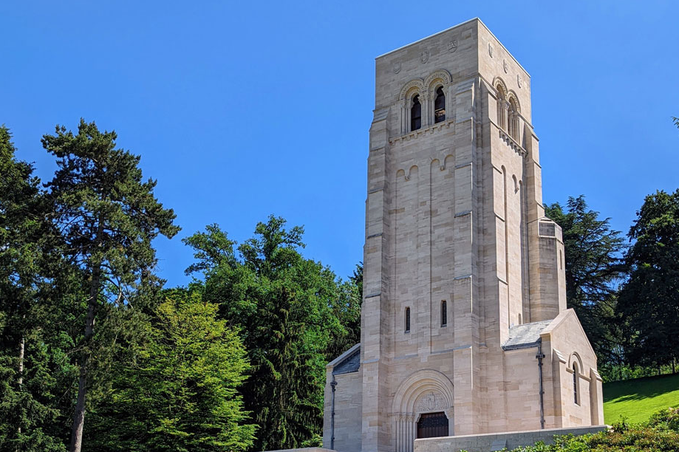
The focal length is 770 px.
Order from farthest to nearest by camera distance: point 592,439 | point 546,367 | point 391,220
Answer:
point 391,220 > point 546,367 > point 592,439

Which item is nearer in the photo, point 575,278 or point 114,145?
point 114,145

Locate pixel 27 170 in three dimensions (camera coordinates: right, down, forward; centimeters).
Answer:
(-1322, -236, 3346)

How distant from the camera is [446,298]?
1180 inches

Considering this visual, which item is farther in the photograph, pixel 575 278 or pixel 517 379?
pixel 575 278

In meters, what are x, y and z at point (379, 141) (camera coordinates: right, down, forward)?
(1.75, -3.70, 33.88)

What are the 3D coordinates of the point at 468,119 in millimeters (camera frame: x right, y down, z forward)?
(5265, -4344, 31367)

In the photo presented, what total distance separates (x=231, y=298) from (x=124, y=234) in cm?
1148

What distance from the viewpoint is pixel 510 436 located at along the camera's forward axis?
21.6 m

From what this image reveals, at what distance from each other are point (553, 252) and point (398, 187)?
23.2 feet

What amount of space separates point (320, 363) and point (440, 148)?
45.8 ft

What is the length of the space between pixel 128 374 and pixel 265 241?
46.8 ft

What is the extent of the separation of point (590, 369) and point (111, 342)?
18.5 metres

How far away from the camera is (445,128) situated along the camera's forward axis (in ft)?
106

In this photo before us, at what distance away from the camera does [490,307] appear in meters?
29.2

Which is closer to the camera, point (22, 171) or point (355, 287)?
point (22, 171)

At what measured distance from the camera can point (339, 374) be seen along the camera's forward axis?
3157 centimetres

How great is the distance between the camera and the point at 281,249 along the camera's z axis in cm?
4556

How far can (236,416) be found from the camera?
33.4m

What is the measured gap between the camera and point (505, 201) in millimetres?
31920

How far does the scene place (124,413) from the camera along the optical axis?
3469 centimetres

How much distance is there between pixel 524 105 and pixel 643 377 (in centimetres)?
1823

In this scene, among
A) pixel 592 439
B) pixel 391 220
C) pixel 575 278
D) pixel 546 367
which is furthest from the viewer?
pixel 575 278
